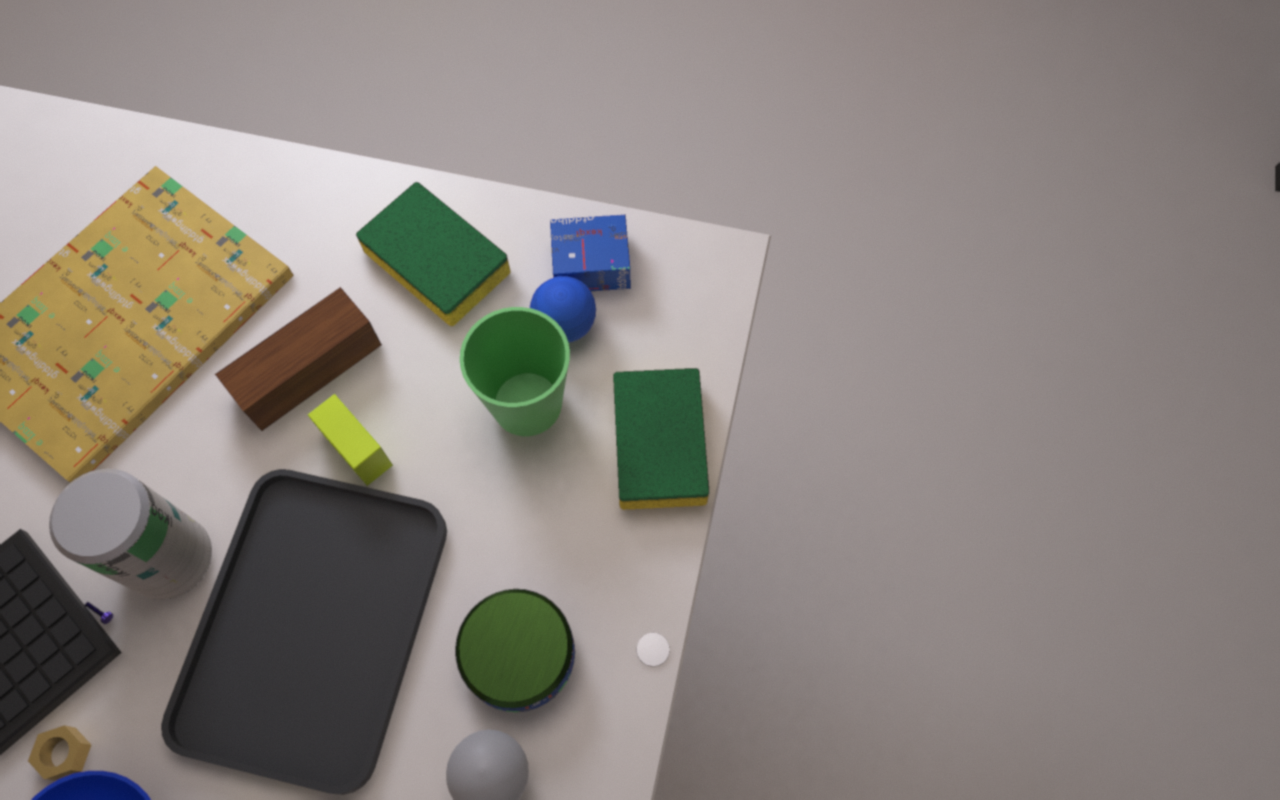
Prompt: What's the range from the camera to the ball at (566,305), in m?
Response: Approximately 0.848 meters.

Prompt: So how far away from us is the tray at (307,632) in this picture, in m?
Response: Approximately 0.799 meters.

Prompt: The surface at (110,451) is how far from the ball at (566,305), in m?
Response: Approximately 0.384 meters.

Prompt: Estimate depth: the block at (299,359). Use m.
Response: Approximately 0.839 meters.

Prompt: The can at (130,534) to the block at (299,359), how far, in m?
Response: Approximately 0.193 meters.

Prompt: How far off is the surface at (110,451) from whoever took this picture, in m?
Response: Approximately 0.854 meters.

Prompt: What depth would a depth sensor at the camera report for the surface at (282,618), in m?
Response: Approximately 0.803 meters.

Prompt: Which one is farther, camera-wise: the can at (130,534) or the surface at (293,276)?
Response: The surface at (293,276).

